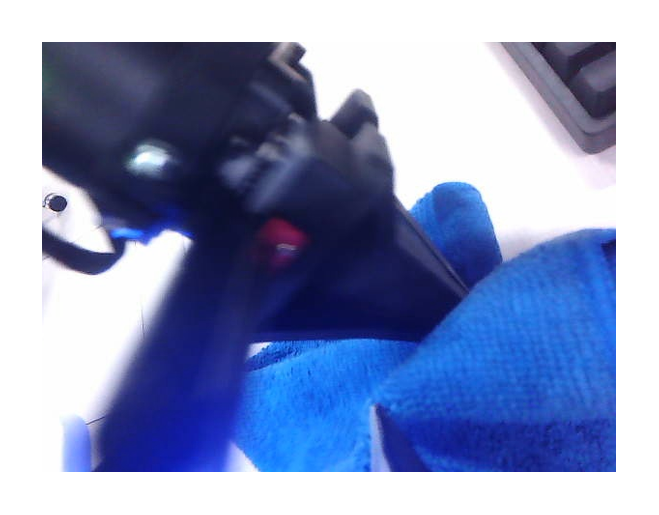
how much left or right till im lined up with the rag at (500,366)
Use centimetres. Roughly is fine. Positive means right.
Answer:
6
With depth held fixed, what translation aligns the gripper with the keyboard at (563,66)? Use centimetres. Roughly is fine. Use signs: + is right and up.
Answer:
[10, 5]
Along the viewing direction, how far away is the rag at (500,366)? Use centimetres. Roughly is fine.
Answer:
11
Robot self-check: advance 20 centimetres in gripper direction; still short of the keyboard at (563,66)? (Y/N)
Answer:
N.
